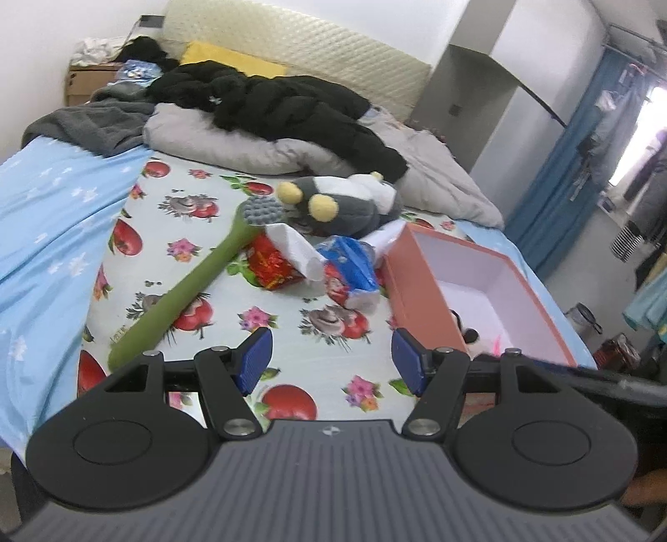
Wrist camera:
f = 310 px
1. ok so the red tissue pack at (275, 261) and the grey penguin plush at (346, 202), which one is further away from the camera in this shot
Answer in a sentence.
The grey penguin plush is further.
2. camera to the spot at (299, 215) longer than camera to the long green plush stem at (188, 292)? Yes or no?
yes
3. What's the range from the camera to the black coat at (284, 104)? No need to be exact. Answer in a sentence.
That's 797mm.
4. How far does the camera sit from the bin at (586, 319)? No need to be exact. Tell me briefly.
Around 1680mm.
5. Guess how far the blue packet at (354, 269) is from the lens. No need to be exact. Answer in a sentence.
It's about 543mm away.
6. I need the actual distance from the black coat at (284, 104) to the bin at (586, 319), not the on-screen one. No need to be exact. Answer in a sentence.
I'd say 2332mm.
